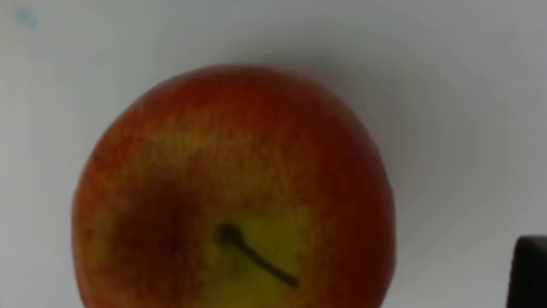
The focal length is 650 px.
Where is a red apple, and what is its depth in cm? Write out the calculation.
Position in the image: (232, 217)
Endpoints: (73, 214), (393, 214)
Apparent span = 393 - 73 = 320 px
True span: about 7.3 cm
Distance from the camera = focal length * true span / apparent span = 650 * 7.3 / 320 = 14.8 cm
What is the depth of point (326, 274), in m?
0.138
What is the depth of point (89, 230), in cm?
14.4
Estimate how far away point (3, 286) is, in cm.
22.1
